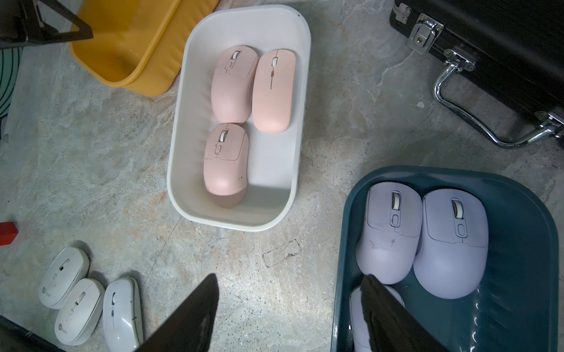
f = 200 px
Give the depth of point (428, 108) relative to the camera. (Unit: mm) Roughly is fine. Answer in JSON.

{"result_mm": 248}

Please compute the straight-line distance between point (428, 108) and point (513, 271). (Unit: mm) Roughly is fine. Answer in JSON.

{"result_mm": 178}

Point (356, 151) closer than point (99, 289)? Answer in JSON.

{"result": true}

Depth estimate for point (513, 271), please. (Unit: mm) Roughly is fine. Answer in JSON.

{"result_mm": 187}

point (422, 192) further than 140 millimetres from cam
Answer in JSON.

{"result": true}

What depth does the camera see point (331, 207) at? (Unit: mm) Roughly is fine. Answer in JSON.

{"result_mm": 262}

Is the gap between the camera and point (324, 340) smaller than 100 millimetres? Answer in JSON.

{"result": false}

